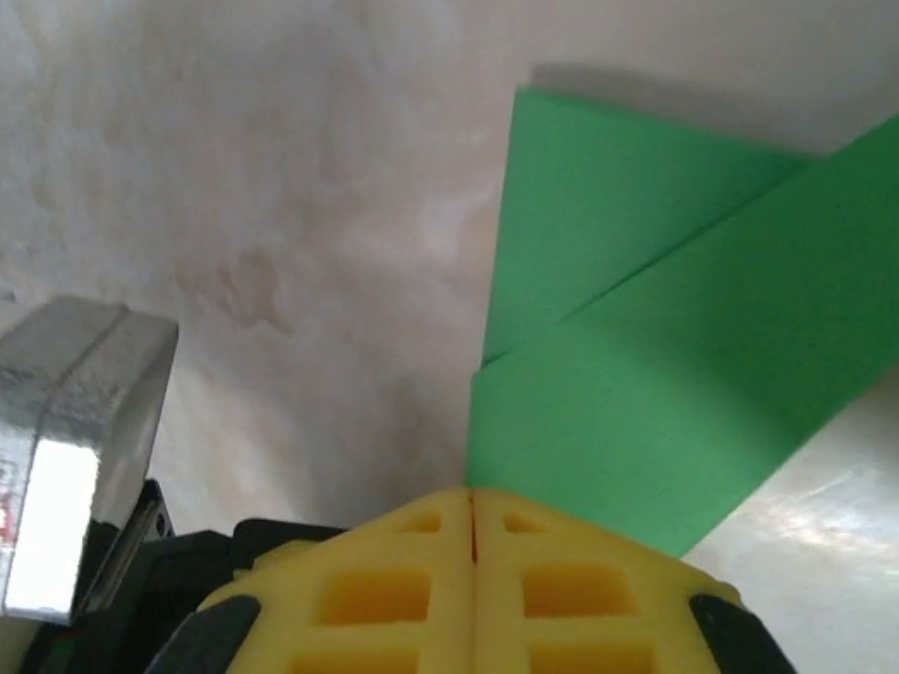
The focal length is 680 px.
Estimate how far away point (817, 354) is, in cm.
9.4
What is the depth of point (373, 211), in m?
0.166
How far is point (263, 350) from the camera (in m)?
0.219
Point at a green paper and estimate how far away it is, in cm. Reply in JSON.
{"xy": [647, 412], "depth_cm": 11.5}
